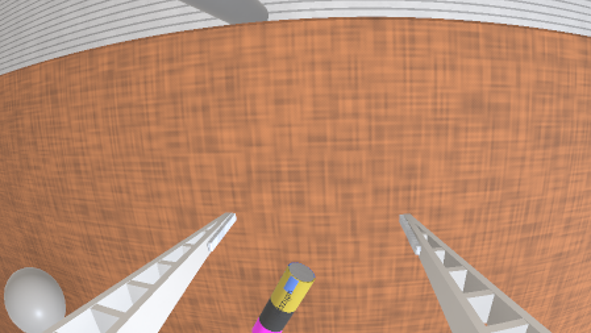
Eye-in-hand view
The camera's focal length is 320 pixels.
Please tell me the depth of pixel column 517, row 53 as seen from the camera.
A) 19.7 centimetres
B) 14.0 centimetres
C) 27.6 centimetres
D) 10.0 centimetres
B
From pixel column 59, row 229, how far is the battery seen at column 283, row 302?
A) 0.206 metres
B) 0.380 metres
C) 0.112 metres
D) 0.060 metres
A
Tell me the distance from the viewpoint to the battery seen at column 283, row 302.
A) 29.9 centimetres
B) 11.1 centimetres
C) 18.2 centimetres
C
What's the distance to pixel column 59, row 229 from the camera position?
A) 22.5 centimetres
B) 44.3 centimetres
A
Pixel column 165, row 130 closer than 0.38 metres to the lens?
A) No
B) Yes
B
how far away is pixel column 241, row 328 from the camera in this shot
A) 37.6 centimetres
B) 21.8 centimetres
B
